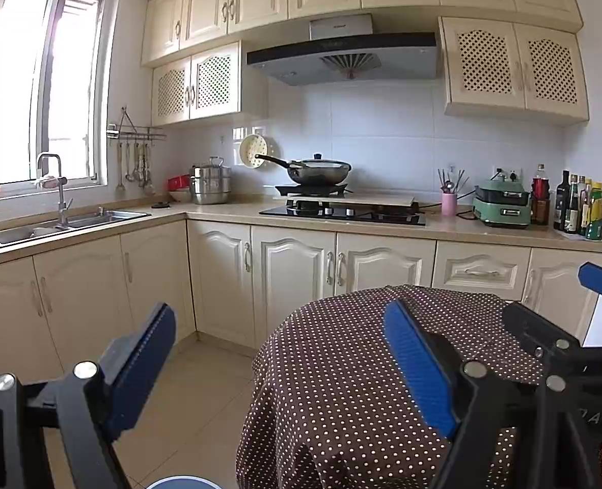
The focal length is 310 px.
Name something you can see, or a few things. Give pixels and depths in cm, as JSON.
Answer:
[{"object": "round table", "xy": [352, 391], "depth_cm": 41.6}]

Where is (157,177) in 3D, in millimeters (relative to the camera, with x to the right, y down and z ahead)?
(-1004, -466, 2007)

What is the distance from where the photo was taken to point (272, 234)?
4.607ft

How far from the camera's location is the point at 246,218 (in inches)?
56.52

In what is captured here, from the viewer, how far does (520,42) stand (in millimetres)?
973

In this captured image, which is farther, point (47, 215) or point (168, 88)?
point (168, 88)

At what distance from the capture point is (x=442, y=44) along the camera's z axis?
3.734 ft

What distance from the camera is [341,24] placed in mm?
1231

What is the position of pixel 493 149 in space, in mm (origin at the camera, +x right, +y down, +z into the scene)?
(1059, -492, 1423)

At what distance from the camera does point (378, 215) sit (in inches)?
56.27

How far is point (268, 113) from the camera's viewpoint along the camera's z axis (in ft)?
6.17

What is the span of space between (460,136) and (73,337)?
2093mm

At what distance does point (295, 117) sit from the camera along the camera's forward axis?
1829 mm

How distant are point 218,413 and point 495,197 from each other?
1.49 m

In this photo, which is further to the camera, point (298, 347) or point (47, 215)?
point (47, 215)

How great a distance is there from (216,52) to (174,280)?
1372 mm

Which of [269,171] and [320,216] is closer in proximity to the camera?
[320,216]

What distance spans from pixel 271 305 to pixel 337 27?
1398 mm
